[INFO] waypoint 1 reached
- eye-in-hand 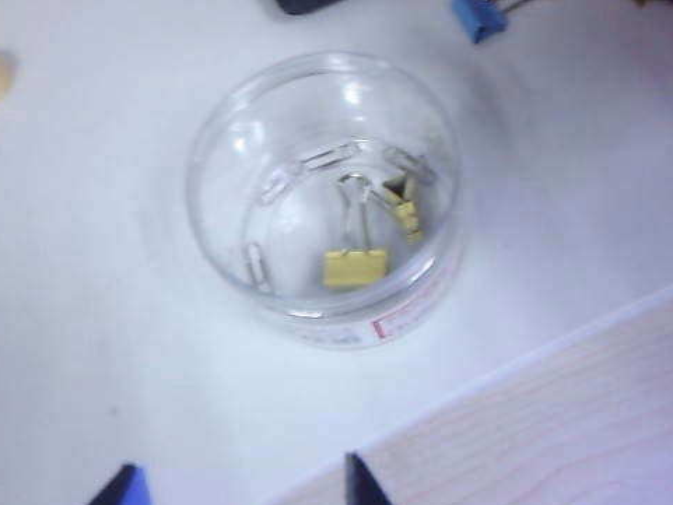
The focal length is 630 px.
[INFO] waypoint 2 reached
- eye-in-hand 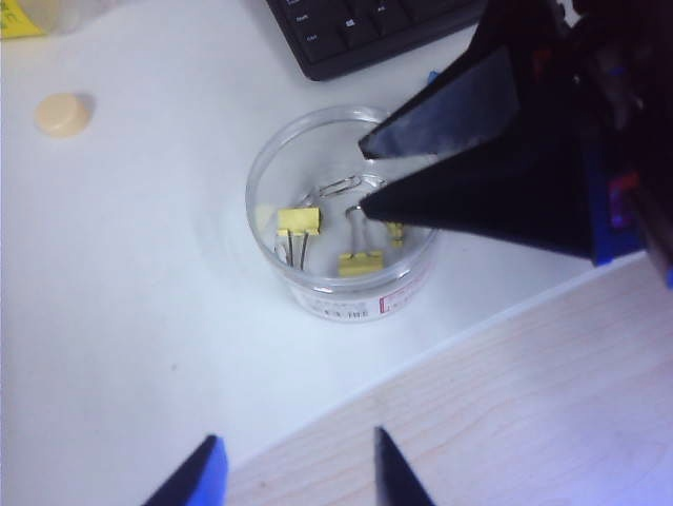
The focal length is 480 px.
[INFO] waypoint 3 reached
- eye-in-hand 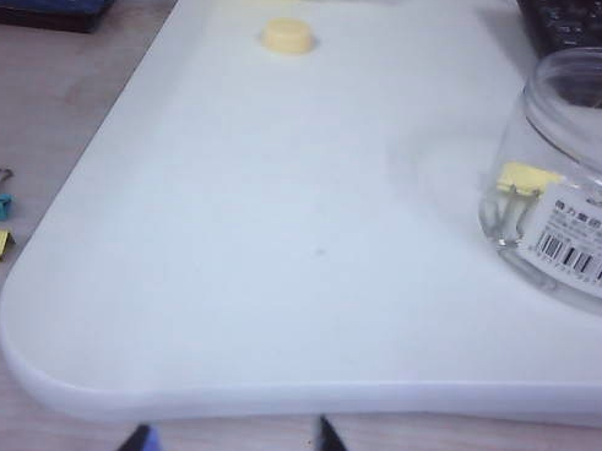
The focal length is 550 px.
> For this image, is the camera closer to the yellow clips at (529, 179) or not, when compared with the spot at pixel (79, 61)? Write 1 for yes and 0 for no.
1
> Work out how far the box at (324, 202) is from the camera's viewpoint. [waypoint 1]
Roughly 28.5 centimetres
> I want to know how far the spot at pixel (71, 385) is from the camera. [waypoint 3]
Roughly 18.2 centimetres
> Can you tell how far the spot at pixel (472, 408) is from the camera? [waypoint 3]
Roughly 19.7 centimetres
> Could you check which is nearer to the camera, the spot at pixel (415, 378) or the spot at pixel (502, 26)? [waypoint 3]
The spot at pixel (415, 378)
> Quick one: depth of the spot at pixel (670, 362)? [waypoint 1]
Roughly 29.3 centimetres
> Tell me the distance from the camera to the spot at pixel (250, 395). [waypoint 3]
Roughly 18.6 centimetres
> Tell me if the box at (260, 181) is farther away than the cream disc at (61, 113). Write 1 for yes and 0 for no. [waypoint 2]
0
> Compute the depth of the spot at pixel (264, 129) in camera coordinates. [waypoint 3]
Roughly 30.5 centimetres
